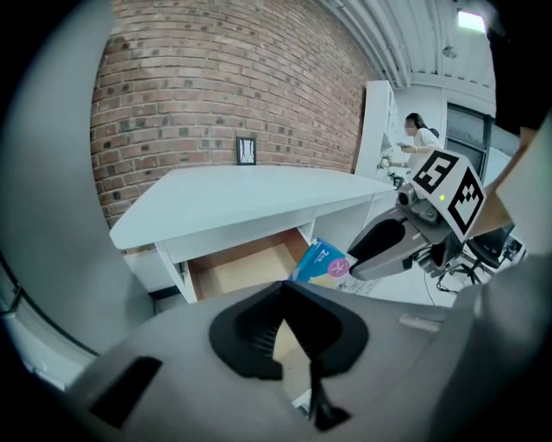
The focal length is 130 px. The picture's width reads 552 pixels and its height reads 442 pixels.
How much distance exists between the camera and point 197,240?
177 millimetres

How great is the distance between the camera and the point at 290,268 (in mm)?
387

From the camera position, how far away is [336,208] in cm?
41.5

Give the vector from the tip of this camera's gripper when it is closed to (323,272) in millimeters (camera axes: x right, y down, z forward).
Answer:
(51, 18, 55)

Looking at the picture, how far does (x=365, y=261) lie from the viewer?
149mm

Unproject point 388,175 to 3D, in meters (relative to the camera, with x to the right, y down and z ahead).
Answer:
(1.547, -0.623, 1.493)

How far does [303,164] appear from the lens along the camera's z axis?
3.187ft

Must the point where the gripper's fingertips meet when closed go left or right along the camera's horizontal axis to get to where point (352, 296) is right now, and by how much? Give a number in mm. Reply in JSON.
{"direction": "right", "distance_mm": 39}

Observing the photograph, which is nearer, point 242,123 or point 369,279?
point 369,279

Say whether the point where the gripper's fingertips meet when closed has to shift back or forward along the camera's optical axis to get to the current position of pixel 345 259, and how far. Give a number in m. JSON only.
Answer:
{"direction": "forward", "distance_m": 0.050}

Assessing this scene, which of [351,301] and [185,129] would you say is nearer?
[351,301]

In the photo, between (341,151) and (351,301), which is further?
(341,151)

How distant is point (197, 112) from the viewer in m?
0.446

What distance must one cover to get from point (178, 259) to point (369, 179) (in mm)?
1116

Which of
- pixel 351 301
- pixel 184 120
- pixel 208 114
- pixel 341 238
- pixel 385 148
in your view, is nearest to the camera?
pixel 351 301

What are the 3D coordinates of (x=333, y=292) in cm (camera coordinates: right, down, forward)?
(3.9, 5.3, 8.5)

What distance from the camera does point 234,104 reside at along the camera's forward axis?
0.518m

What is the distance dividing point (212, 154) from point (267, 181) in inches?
18.96

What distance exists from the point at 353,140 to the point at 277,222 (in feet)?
5.320

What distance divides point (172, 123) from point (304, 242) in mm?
735

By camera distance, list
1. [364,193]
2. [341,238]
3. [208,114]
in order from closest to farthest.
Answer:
[364,193] → [208,114] → [341,238]

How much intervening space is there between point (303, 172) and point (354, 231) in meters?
0.504

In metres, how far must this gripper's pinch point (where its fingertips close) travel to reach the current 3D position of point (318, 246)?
0.066

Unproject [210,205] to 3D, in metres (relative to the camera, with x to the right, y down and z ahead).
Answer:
(-0.086, -0.017, 0.149)

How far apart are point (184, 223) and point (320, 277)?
0.578 ft

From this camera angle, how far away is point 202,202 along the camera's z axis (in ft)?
0.518

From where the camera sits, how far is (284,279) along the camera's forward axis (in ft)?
1.180
